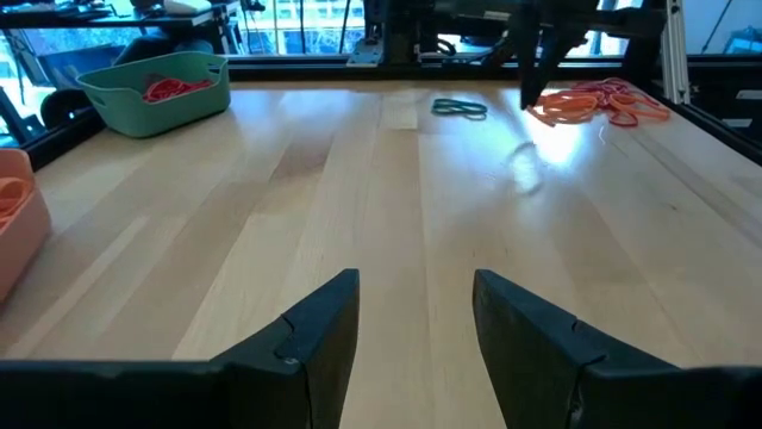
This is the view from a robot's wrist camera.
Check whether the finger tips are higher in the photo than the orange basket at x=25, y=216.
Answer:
no
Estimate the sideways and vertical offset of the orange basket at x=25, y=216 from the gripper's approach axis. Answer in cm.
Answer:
left: 25 centimetres, then down: 3 centimetres
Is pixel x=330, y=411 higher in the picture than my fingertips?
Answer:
no
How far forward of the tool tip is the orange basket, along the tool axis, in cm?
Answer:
around 14 centimetres
